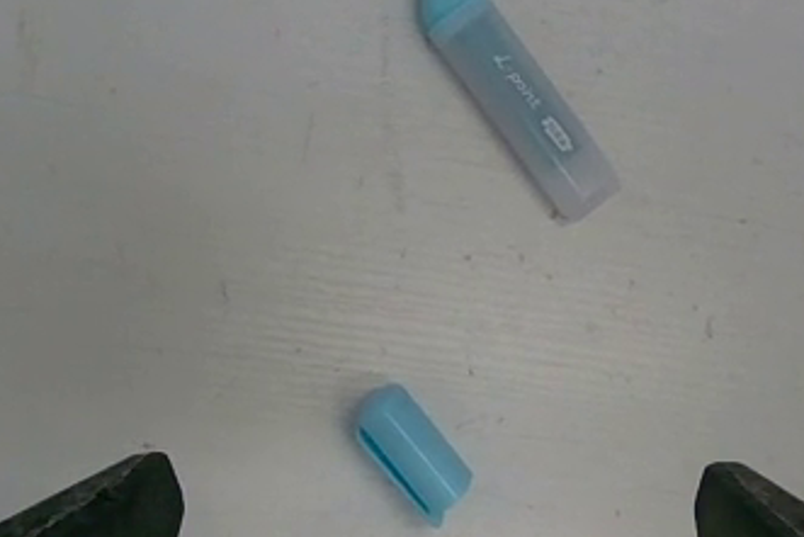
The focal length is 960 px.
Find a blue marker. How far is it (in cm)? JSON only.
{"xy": [467, 30], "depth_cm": 30.8}
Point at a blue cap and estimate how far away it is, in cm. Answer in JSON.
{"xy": [397, 431], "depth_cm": 28.9}
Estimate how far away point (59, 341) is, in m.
0.283
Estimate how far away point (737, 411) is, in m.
0.338
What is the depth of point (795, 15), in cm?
35.1
